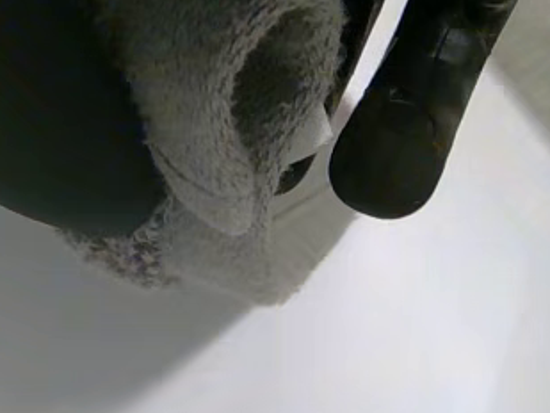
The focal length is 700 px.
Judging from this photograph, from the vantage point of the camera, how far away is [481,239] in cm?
45.0

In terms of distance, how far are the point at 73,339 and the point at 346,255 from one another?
156 mm

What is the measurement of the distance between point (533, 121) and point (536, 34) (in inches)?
2.94

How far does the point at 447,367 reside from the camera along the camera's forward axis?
35.6 cm

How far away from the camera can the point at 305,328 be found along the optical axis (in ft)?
0.96

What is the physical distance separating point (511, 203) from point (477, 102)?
0.10 m

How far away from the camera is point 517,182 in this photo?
547mm

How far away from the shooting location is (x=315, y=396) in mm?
281

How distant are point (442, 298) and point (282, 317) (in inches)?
5.02

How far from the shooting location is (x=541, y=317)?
0.46 metres

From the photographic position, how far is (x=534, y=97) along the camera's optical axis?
0.65 metres

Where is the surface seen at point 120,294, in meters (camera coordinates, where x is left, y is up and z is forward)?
(0.053, -0.030, 0.236)

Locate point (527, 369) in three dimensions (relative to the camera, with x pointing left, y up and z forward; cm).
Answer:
(-13.9, -9.1, 41.6)

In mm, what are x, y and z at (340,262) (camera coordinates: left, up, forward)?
(-29, -26, 332)

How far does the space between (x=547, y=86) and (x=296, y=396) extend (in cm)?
45.9

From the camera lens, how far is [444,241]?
413 mm

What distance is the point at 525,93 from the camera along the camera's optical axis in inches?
25.43
